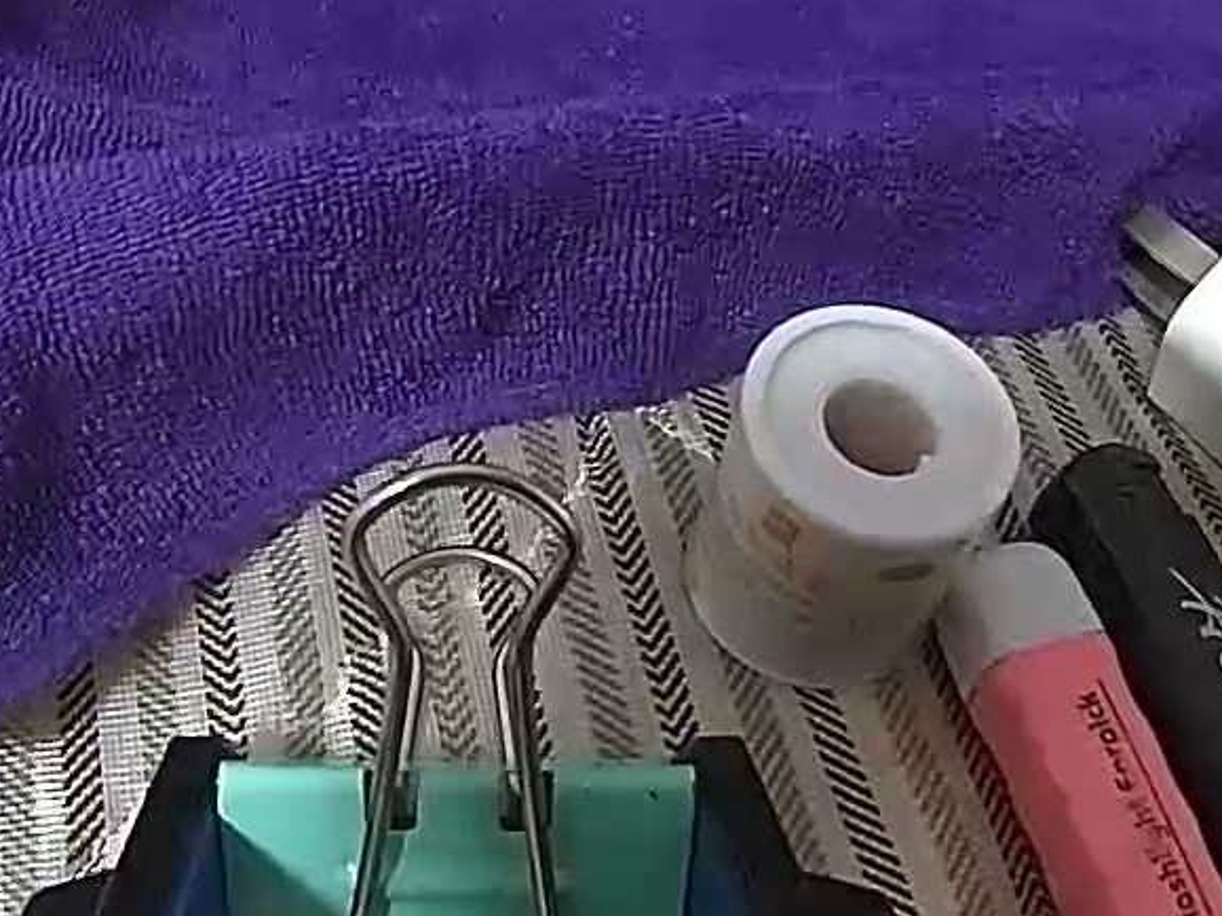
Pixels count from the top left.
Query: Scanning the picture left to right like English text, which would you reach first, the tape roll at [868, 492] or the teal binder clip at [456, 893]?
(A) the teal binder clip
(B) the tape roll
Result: A
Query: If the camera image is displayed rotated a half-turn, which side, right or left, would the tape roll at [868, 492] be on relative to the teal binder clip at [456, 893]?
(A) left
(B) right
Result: A
